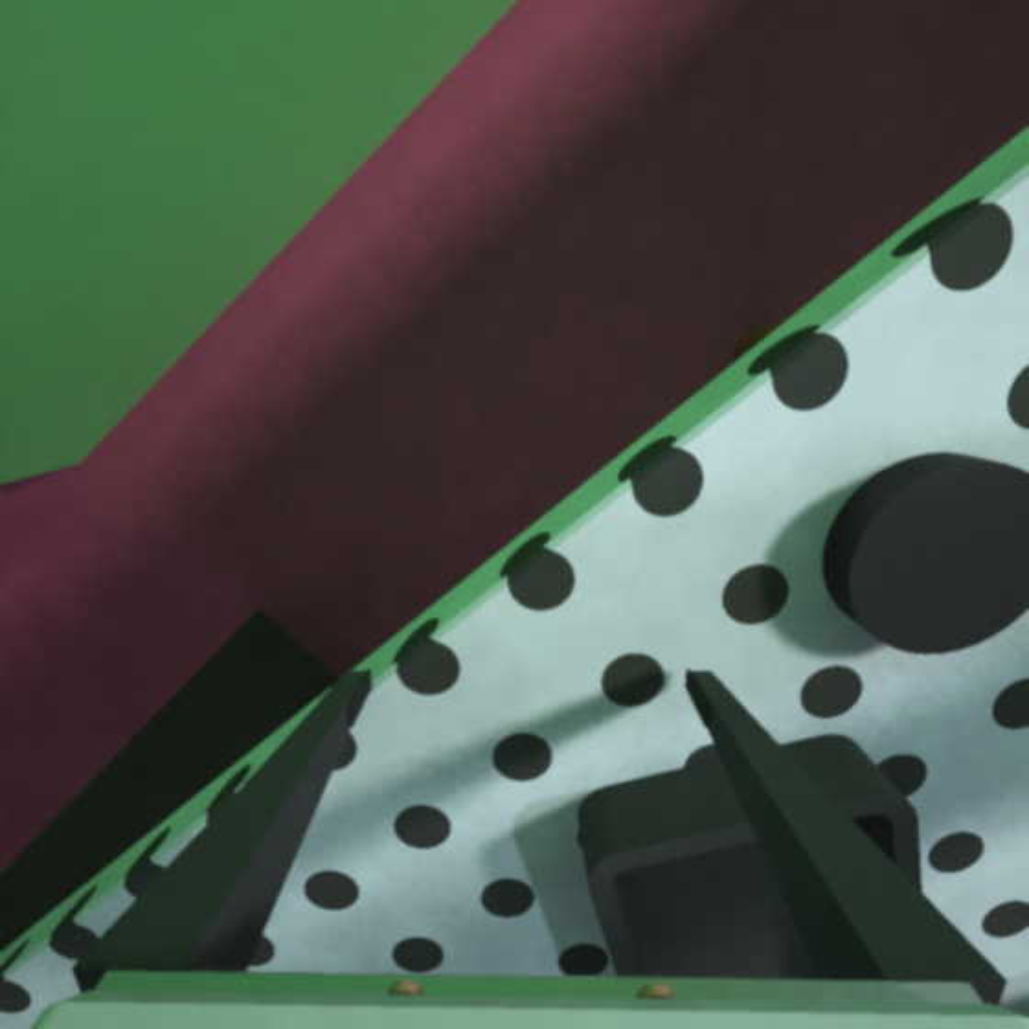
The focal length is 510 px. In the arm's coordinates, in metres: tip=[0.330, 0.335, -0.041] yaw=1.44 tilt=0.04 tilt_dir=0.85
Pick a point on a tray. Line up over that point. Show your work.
Tray: at (726, 886)
Where the gripper would land: (526, 669)
Error right in the picture ≈ 0.075 m
Error up in the picture ≈ -0.097 m
Picture right, in the arm's axes = (cos(yaw), sin(yaw)) = (cos(1.44), sin(1.44)) = (0.130, 0.991)
Picture up, in the arm's axes = (-sin(yaw), cos(yaw)) = (-0.991, 0.130)
Move = error right * picture right + error up * picture up = 0.075 * (0.130, 0.991) + (-0.097) * (-0.991, 0.130) = (0.106, 0.062) m
New position = tip + move = (0.330, 0.335) + (0.106, 0.062) = (0.436, 0.397) m
Distance to move = sqrt(0.106^2 + 0.062^2) = 0.123 m
Lined up before moving (within 0.02 m)? 0.123 >= 0.02, so no
